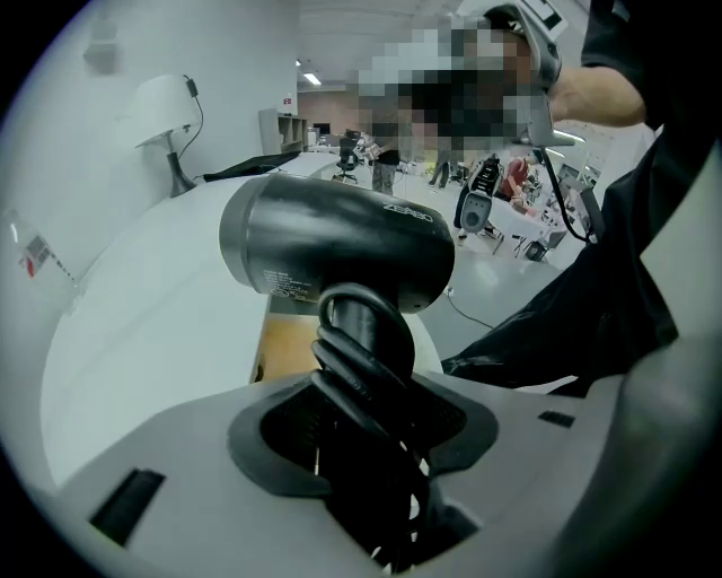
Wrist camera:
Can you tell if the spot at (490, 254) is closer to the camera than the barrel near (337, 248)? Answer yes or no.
no
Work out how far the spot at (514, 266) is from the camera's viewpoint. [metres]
around 1.35 m
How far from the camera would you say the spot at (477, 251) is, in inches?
around 57 in
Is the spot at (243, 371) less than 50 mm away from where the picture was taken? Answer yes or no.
no
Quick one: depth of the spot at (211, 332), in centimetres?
around 11 cm
